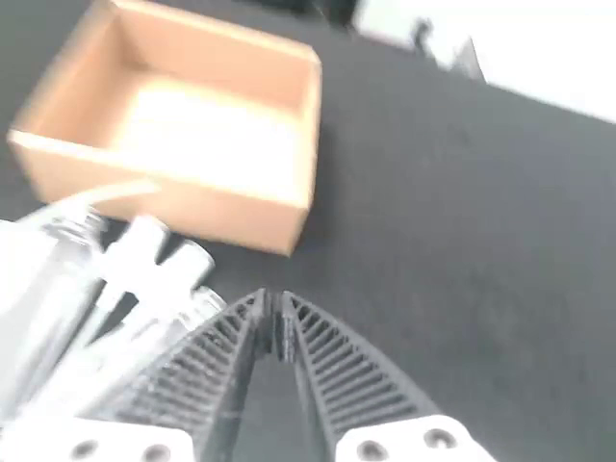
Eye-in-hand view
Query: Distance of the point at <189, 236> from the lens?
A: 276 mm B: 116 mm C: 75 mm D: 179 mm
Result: A
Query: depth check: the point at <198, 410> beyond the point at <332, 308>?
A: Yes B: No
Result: B
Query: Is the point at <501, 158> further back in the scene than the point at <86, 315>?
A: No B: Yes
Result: B
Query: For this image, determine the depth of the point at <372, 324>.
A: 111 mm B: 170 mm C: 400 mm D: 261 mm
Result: D
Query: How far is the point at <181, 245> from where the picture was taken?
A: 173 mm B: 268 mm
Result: B
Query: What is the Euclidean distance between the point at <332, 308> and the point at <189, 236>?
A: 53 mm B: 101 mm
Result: B
